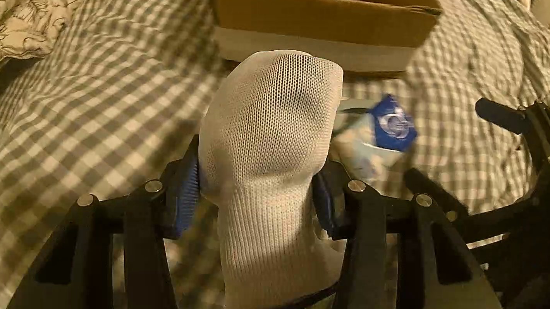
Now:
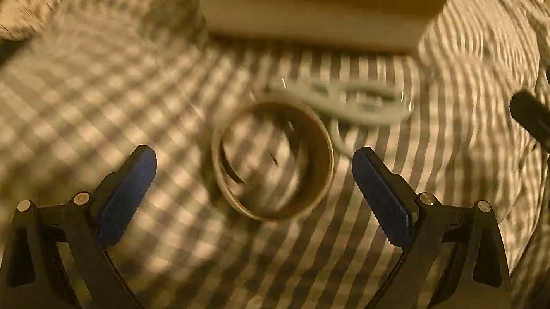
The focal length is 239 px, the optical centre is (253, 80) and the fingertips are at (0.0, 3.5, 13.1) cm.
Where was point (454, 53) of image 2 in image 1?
[440, 71]
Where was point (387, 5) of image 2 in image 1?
[380, 37]
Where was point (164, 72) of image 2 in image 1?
[185, 98]
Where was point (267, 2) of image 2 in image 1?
[275, 36]
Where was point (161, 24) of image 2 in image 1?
[176, 52]
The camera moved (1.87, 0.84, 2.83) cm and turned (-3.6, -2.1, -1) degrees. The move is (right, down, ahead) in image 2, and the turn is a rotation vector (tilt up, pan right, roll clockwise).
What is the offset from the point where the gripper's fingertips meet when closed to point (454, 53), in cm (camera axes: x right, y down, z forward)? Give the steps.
Same point in image 1: (440, 71)
Lens distortion: too large to triangulate
Depth by eye ≈ 19.8 cm
Right of the camera ≈ 22.8 cm
Down from the camera ≈ -3.2 cm
From the fingertips = (right, down, depth) - fingertips = (22.8, -3.2, 19.8) - (0.0, 3.5, 13.1) = (22.8, -6.7, 6.7) cm
If I closed now, would that point be between the fingertips? no
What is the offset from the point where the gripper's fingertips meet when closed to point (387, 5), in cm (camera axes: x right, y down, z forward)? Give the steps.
Same point in image 1: (380, 37)
Lens distortion: too large to triangulate
Depth by eye ≈ 15.6 cm
Right of the camera ≈ 10.3 cm
Down from the camera ≈ -5.8 cm
From the fingertips = (right, down, depth) - fingertips = (10.3, -5.8, 15.6) - (0.0, 3.5, 13.1) = (10.3, -9.3, 2.5) cm
If I closed now, would that point be between the fingertips? no
